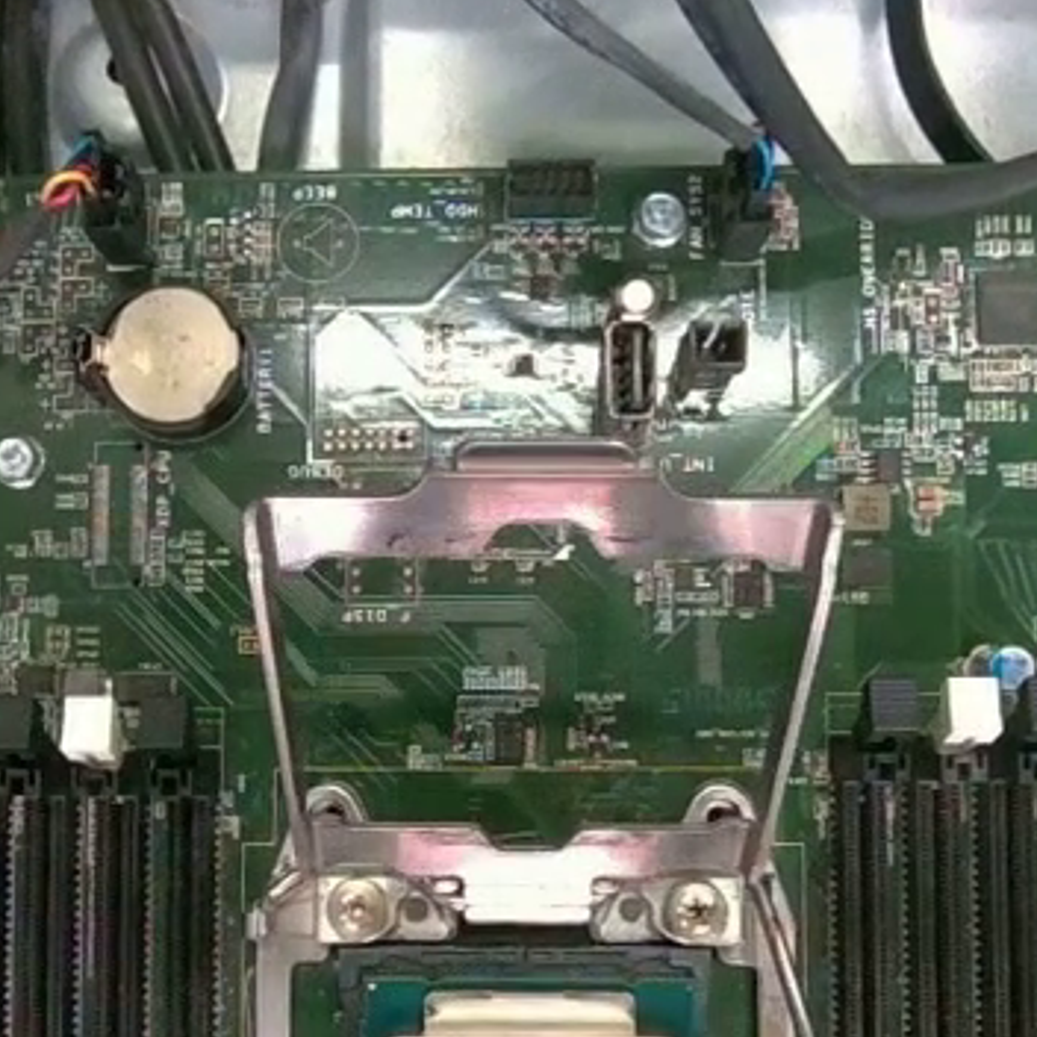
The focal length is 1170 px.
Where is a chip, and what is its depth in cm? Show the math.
Pixel: (1014, 301)
Endpoints: (1014, 269), (1014, 346)
Apparent span = 346 - 269 = 77 px
Actual span ≈ 1.1 cm
Depth = focal length * actual span / apparent span = 1170 * 1.1 / 77 = 16.7 cm
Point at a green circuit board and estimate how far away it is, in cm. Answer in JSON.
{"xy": [955, 381], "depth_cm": 17.0}
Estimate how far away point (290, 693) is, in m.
0.168
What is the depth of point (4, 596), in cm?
17.1
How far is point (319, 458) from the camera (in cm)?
17.1
